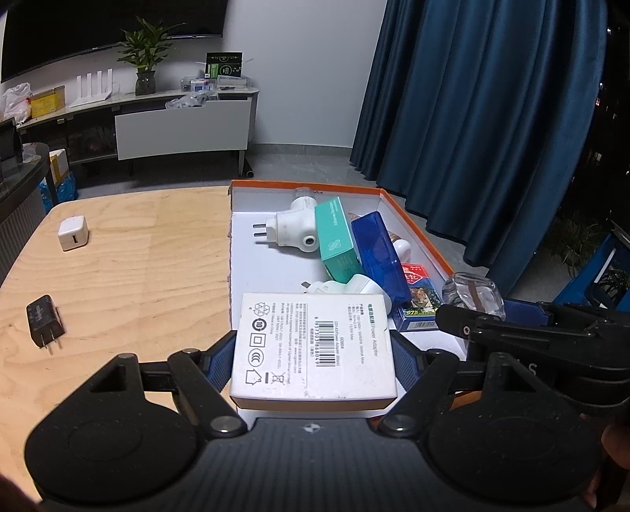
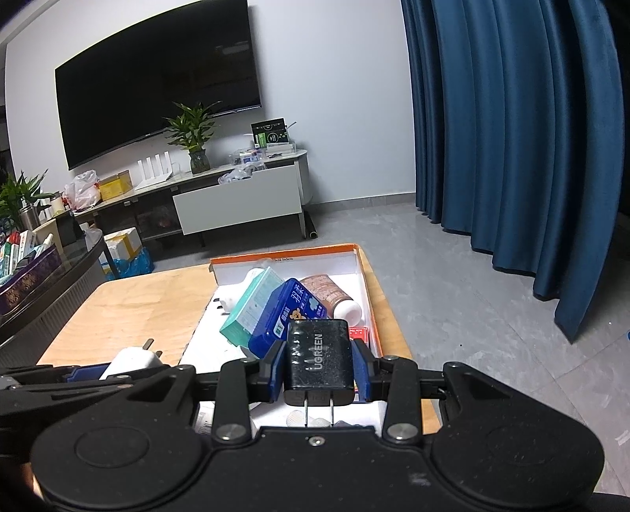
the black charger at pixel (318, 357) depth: 12.5cm.
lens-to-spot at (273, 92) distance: 145.8cm.
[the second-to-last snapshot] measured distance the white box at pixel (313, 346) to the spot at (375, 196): 35.4cm.
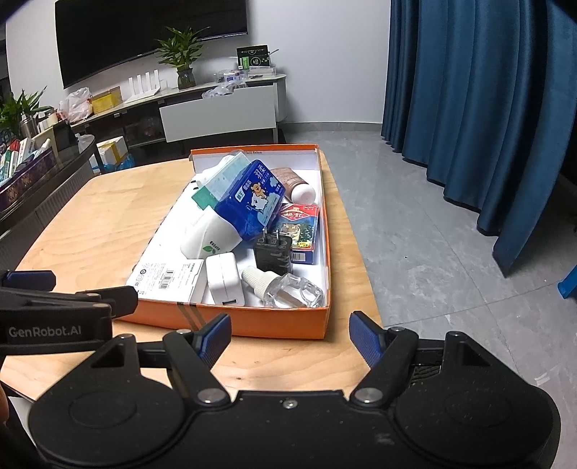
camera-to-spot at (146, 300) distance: 20.1cm.
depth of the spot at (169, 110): 115.1cm.
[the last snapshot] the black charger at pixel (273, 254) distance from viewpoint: 24.7cm.
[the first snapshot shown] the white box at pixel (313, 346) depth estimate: 13.2cm.
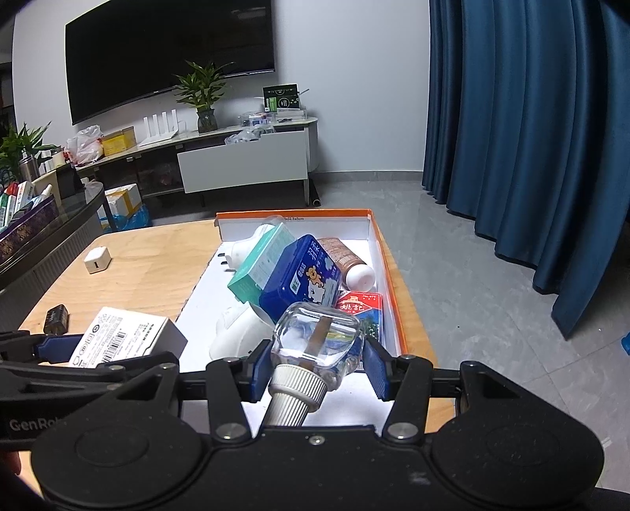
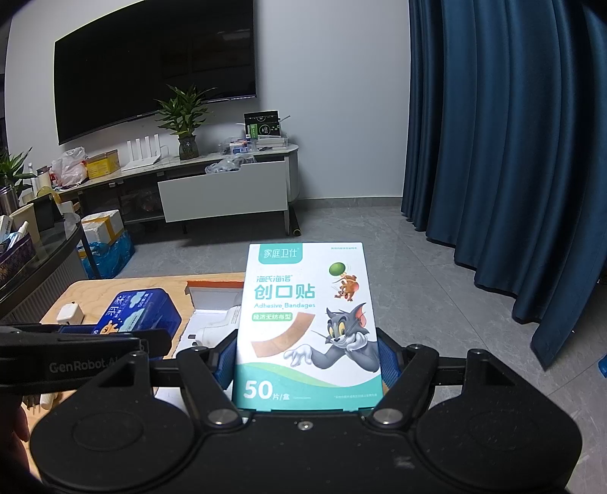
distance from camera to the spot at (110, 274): 114.1cm.
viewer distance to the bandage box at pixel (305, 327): 12.4cm.
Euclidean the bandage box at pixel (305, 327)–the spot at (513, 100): 109.5cm.
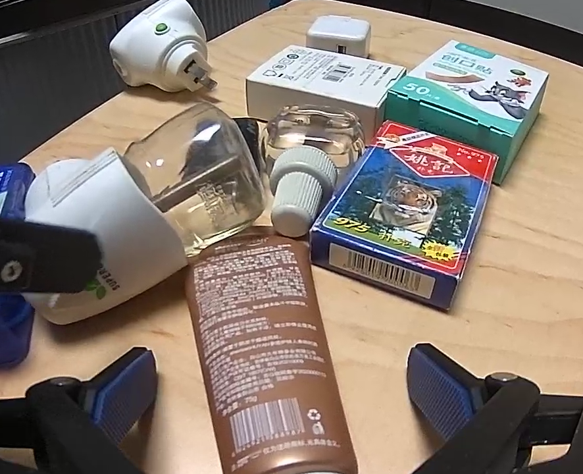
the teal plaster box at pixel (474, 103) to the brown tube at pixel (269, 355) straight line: 17.2cm.
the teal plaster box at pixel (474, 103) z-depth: 23.3cm.
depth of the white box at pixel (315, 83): 25.3cm.
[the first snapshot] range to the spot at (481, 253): 110.0cm.
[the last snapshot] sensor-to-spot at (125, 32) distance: 28.3cm.
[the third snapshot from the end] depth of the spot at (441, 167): 142.4cm.
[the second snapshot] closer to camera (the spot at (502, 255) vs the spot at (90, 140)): The spot at (502, 255).
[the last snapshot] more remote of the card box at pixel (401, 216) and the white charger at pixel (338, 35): The white charger.
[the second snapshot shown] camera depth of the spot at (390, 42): 130.5cm.
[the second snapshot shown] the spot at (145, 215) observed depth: 141.1cm.
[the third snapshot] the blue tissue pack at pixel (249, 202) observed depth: 27.6cm.
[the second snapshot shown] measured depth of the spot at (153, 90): 128.2cm.
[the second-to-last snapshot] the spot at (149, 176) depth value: 126.5cm.
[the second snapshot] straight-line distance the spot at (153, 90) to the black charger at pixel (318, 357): 189.5cm.
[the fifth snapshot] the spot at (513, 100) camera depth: 66.2cm.
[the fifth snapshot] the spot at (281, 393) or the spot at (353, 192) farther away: The spot at (353, 192).
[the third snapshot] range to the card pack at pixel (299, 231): 30.0cm.
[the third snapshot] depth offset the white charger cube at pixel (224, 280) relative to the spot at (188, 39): -84.6cm.
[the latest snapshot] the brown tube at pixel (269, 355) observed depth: 13.5cm.
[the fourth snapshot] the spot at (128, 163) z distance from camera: 125.2cm.
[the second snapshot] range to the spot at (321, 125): 159.1cm.
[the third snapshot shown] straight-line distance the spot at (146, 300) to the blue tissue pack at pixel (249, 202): 14.3cm.
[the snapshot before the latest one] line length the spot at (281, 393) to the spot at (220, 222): 165.5cm.
